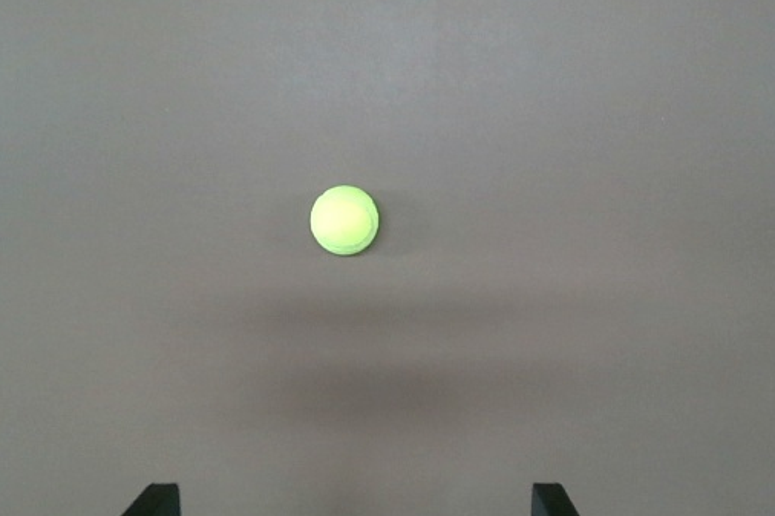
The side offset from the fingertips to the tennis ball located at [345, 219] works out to 3.7cm to the left.
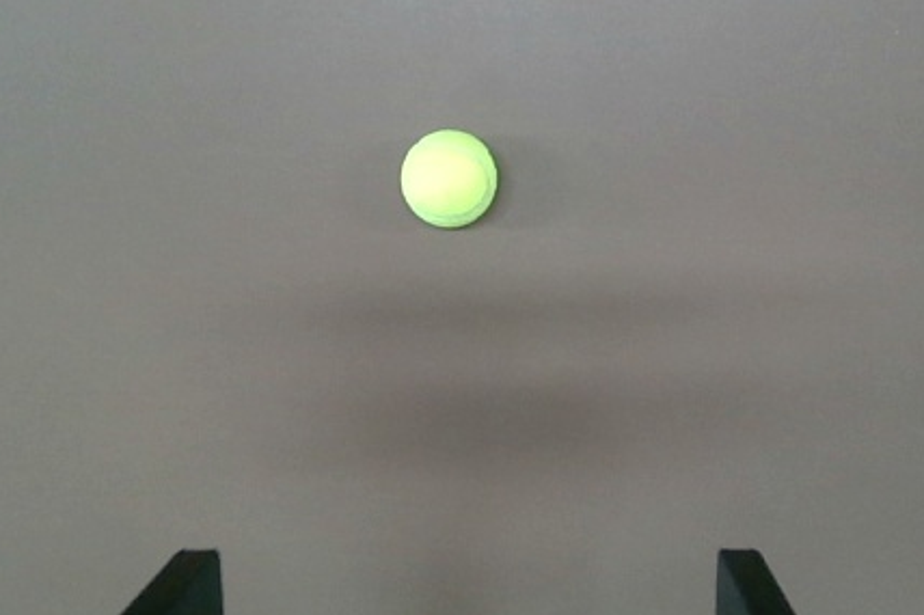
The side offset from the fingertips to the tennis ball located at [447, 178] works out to 4.1cm to the left.
